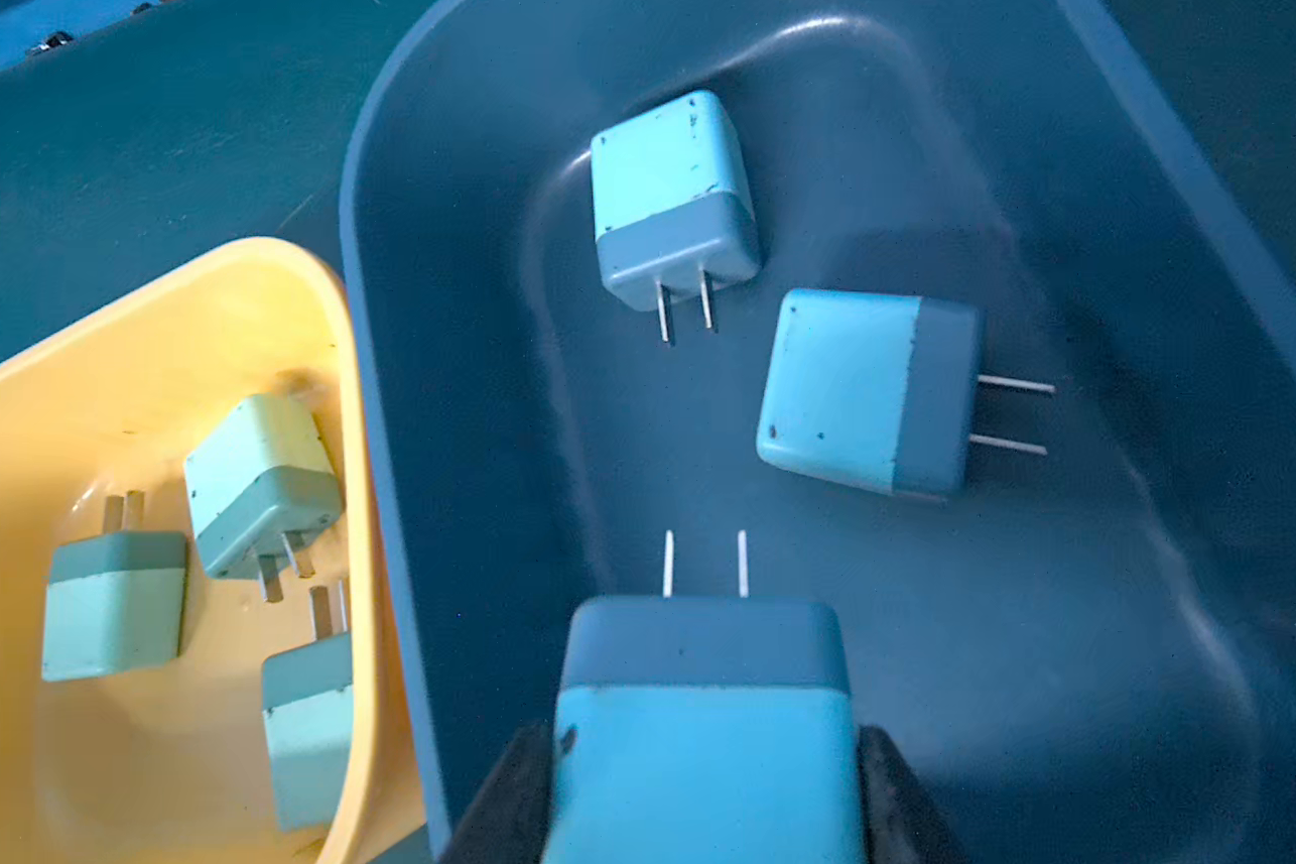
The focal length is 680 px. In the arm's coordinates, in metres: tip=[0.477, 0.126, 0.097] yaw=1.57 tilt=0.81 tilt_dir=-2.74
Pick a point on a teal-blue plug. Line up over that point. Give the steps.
Teal-blue plug: at (706, 816)
Going straight down, the gripper lands at: (712, 786)
Offset right in the picture ~ 0.009 m
Offset up in the picture ~ 0.005 m (measured in the arm's xy plane; from this camera angle, the point appears below the landing spot)
Picture right, in the arm's axes = (cos(yaw), sin(yaw)) = (cos(1.57), sin(1.57)) = (0.001, 1.000)
Picture up, in the arm's axes = (-sin(yaw), cos(yaw)) = (-1.000, 0.001)
Move = offset right * picture right + offset up * picture up = 0.009 * (0.001, 1.000) + 0.005 * (-1.000, 0.001) = (-0.005, 0.009) m
Target = tip + move = (0.477, 0.126) + (-0.005, 0.009) = (0.472, 0.135) m
Length of the move = sqrt((-0.005)**2 + 0.009**2) = 0.010 m
Lined up before the move (within 0.02 m)? 0.010 < 0.02, so yes
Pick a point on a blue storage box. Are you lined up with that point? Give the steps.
Blue storage box: at (444, 345)
Going straight down, the gripper lands at: (712, 786)
Offset right in the picture ~ -0.088 m
Offset up in the picture ~ 0.083 m
Picture right, in the arm's axes = (cos(yaw), sin(yaw)) = (cos(1.57), sin(1.57)) = (0.001, 1.000)
Picture up, in the arm's axes = (-sin(yaw), cos(yaw)) = (-1.000, 0.001)
Move = offset right * picture right + offset up * picture up = -0.088 * (0.001, 1.000) + 0.083 * (-1.000, 0.001) = (-0.083, -0.088) m
Target = tip + move = (0.477, 0.126) + (-0.083, -0.088) = (0.394, 0.038) m
Length of the move = sqrt((-0.083)**2 + (-0.088)**2) = 0.121 m
Lined up (within 0.02 m)? 0.121 >= 0.02, so no
